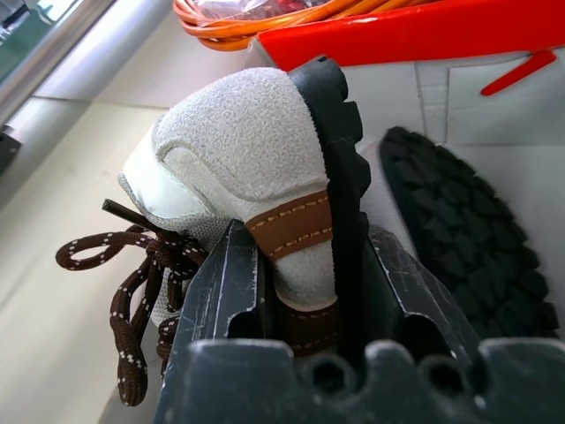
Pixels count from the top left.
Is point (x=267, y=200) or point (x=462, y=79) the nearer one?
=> Point (x=267, y=200)
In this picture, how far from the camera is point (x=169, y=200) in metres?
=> About 0.086 metres
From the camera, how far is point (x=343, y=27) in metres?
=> About 0.138 metres
